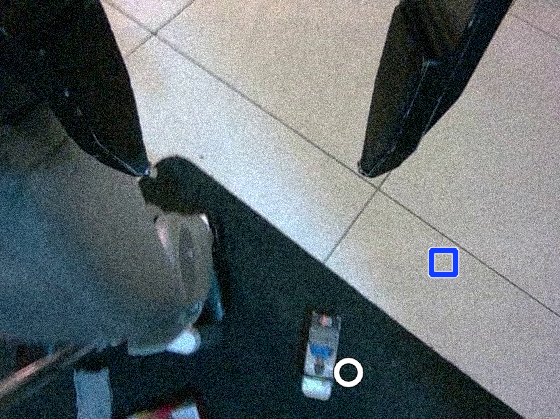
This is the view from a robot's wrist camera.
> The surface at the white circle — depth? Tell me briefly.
It's about 22.6 in away.
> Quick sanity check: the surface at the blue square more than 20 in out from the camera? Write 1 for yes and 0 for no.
1
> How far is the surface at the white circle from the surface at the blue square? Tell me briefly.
10.5 in
